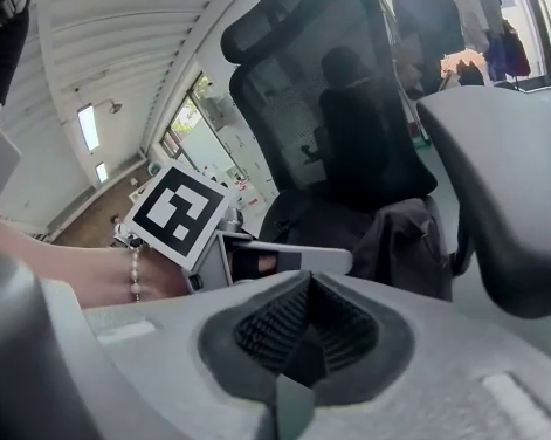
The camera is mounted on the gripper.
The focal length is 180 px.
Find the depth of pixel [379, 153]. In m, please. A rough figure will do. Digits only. 0.4
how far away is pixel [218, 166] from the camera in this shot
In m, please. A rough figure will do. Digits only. 4.0
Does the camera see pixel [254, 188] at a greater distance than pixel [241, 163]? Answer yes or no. Yes
